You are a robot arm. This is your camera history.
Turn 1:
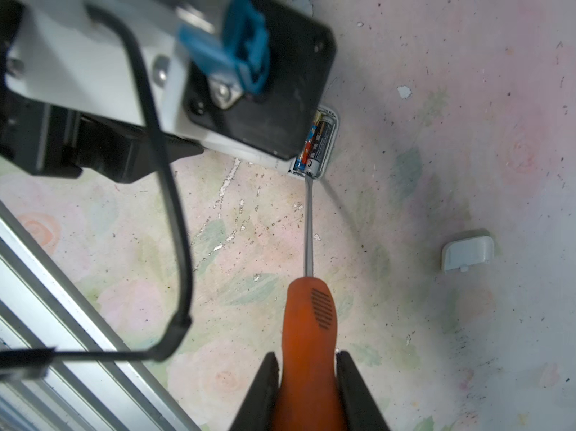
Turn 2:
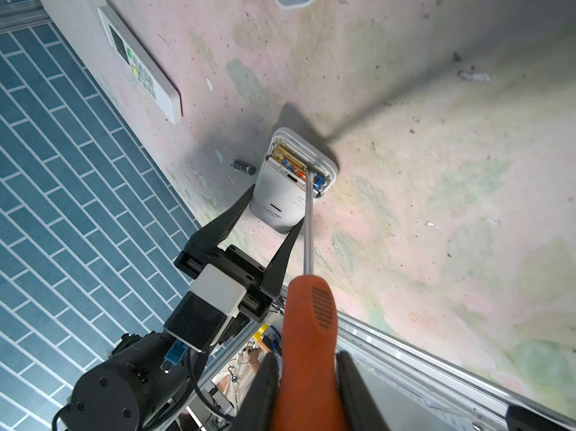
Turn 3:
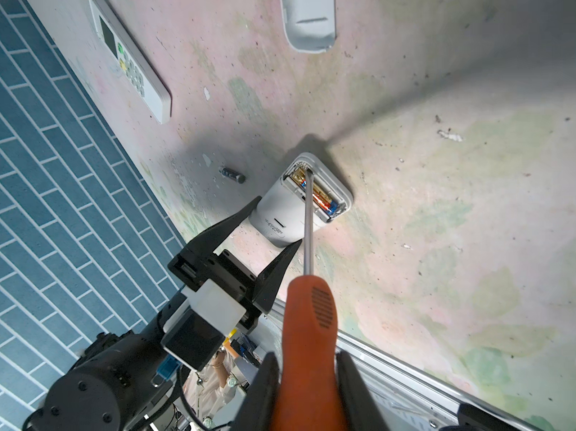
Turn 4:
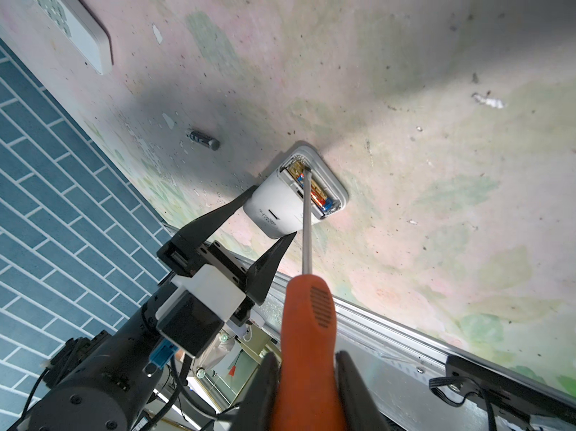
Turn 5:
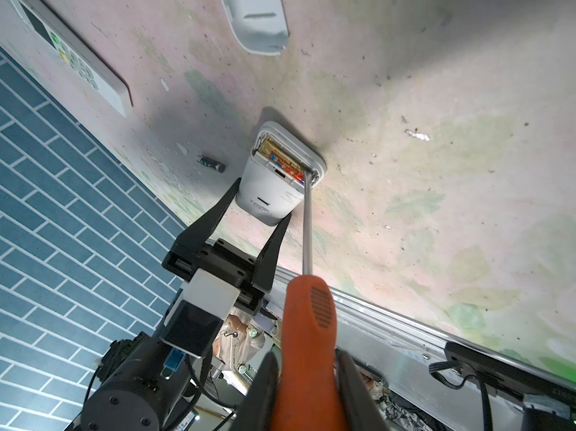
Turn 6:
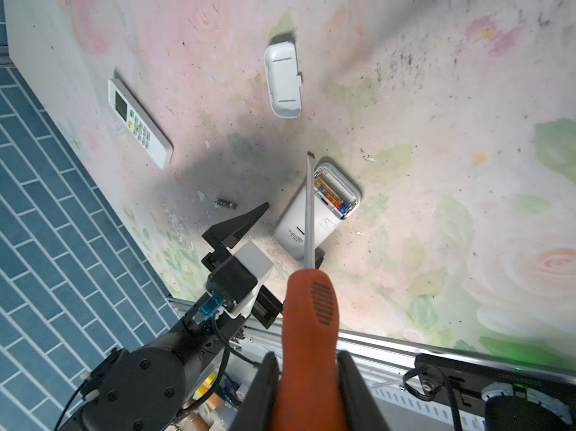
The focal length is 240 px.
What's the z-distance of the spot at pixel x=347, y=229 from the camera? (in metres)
0.268
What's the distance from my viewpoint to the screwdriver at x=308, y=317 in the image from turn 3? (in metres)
0.081
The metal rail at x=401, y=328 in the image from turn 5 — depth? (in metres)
0.304
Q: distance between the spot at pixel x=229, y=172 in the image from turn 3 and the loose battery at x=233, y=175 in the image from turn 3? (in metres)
0.006
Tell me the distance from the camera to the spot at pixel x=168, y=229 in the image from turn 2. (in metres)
0.802
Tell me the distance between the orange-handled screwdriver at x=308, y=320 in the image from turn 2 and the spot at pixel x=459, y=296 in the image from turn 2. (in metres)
0.140
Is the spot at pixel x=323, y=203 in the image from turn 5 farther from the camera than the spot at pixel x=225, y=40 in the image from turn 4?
Yes.
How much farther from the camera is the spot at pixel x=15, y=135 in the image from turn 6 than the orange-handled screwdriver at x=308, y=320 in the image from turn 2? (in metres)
0.608
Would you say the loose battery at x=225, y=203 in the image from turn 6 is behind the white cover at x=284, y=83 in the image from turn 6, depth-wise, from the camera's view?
Yes.
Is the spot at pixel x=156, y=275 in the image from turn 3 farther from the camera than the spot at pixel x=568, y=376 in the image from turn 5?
Yes.
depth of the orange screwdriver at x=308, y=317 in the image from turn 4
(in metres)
0.081
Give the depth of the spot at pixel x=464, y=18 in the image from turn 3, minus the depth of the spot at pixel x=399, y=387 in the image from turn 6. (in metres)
-0.231
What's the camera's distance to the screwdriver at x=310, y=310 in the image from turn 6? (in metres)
0.081
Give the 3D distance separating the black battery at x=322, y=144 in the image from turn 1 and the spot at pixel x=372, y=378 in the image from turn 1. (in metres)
0.232
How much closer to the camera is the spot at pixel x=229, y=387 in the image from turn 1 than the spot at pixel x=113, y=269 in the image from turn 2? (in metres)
0.500
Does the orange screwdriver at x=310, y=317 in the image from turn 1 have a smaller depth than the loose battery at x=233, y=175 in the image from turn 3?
Yes.
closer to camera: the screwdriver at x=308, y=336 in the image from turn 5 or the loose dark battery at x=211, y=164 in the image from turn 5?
screwdriver
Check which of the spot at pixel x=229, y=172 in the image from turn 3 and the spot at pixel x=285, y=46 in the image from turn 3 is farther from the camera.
spot at pixel x=229, y=172 in the image from turn 3
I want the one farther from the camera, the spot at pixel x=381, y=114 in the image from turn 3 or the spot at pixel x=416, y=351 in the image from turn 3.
spot at pixel x=416, y=351 in the image from turn 3
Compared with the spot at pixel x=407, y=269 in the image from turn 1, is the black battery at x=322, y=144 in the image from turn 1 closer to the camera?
Yes.
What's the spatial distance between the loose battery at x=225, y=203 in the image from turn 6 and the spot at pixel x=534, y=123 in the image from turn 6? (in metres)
0.339
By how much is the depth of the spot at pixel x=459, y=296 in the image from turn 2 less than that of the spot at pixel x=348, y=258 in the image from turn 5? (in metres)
0.097
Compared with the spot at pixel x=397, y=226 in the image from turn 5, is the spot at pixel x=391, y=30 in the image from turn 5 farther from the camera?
No.
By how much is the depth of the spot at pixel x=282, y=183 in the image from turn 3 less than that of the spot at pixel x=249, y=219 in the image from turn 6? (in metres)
0.098
